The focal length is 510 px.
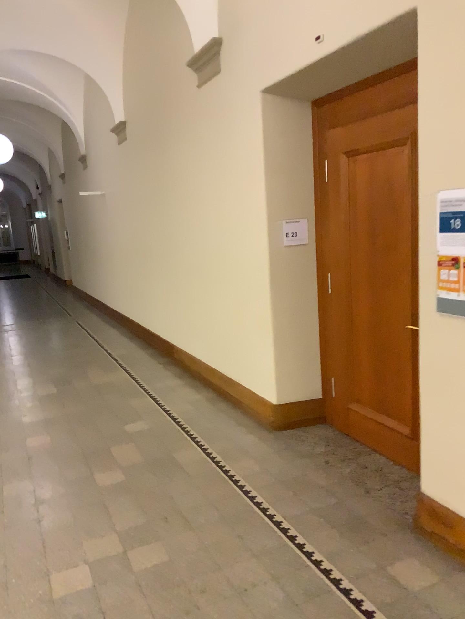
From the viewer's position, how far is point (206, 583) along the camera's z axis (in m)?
2.52

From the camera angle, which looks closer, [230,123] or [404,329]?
[404,329]

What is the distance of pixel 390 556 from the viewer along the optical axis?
2621 mm

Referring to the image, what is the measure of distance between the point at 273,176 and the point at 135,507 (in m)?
2.56

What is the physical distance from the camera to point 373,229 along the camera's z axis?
353cm

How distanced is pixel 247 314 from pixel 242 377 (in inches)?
25.3

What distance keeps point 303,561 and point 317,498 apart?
597 mm

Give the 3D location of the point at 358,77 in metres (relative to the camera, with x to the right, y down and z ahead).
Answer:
(0.83, -1.48, 3.36)

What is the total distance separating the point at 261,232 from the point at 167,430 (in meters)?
1.86

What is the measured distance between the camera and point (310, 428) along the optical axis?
429cm

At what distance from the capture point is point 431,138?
2418 mm

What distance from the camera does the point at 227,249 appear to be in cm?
469

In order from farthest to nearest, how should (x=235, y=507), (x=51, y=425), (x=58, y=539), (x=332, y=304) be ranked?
1. (x=51, y=425)
2. (x=332, y=304)
3. (x=235, y=507)
4. (x=58, y=539)

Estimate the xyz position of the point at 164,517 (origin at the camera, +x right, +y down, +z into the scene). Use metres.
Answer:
(-0.40, 1.30, 3.10)

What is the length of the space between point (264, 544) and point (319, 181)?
2643mm

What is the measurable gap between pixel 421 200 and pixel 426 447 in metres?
1.28

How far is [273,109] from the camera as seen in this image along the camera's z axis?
3.89 meters

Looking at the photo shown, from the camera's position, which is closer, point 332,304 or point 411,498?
point 411,498

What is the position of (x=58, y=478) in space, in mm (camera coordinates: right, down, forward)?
(-1236, 1258, 3660)

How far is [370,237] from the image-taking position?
11.7 feet

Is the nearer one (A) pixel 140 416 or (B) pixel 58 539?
(B) pixel 58 539

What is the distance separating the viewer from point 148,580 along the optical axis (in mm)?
2561

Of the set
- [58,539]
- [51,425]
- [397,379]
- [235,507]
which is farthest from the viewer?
[51,425]
